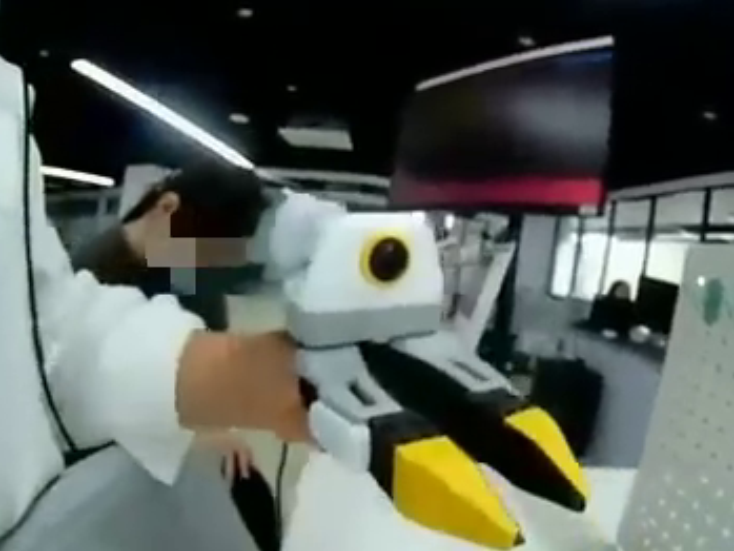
In the actual world, the point at (x=598, y=316) is how far from the point at (x=486, y=156) in cm? Reply in plain English.
The point at (x=598, y=316) and the point at (x=486, y=156) are 223 cm apart.
The point at (x=598, y=316) is how far from the camera in cm? Reply in plain English.
From the viewpoint of this photo, the point at (x=598, y=316) is 262 cm away.
What's the as-the-crow-flies distance from the point at (x=337, y=240) to the point at (x=358, y=228) in cm? Reply in plain English.
Between the point at (x=337, y=240) and the point at (x=358, y=228), the distance is 1 cm.
Estimate depth: the point at (x=692, y=486). Measure in cm. Reply in plain English.
From the viewpoint of this photo, the point at (x=692, y=486) is 29 cm away.
Compared with the point at (x=486, y=156), is the point at (x=337, y=240) closer to the camera? Yes or no?
Yes
